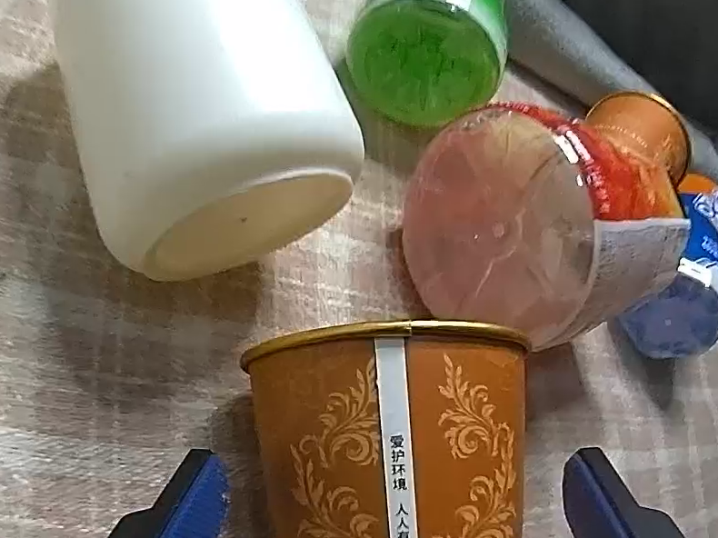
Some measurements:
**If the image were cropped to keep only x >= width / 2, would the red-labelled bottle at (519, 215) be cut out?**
no

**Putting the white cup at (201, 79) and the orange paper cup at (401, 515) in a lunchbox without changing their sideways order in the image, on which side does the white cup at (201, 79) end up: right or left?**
left

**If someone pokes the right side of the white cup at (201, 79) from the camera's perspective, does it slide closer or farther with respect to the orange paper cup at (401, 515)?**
farther

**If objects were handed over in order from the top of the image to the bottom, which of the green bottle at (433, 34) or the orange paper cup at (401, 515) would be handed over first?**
the green bottle

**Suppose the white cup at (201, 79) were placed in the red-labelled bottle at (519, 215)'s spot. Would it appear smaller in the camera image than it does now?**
yes

